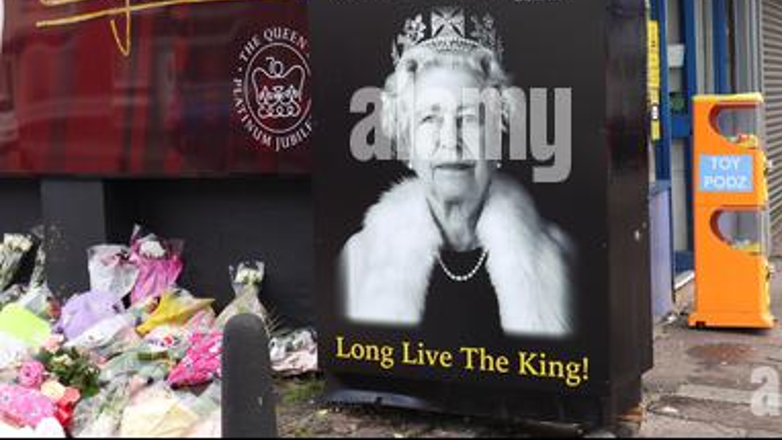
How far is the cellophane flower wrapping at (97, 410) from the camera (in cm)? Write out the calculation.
Edges: (129, 377), (72, 436)
Actual size ≈ 39.4 cm
Size in pixels = √((129 − 72)² + (436 − 377)²) = 82 px
Focal length ≈ 1020 px
Distance = focal length × actual size / size in pixels = 1020 × 39.4 / 82 = 490.1 cm
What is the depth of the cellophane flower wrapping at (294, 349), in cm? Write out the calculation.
Edges: (270, 353), (317, 353)
Actual size ≈ 26.4 cm
Size in pixels = 317 − 270 = 47 px
Distance = focal length × actual size / size in pixels = 1020 × 26.4 / 47 = 572.9 cm
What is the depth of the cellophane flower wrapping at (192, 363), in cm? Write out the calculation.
Edges: (196, 333), (196, 386)
Actual size ≈ 28.0 cm
Size in pixels = 386 − 333 = 53 px
Distance = focal length × actual size / size in pixels = 1020 × 28.0 / 53 = 538.9 cm
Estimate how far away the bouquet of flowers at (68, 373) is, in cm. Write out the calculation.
Edges: (39, 353), (99, 385)
Actual size ≈ 35.3 cm
Size in pixels = √((99 − 39)² + (385 − 353)²) = 68 px
Distance = focal length × actual size / size in pixels = 1020 × 35.3 / 68 = 529.5 cm
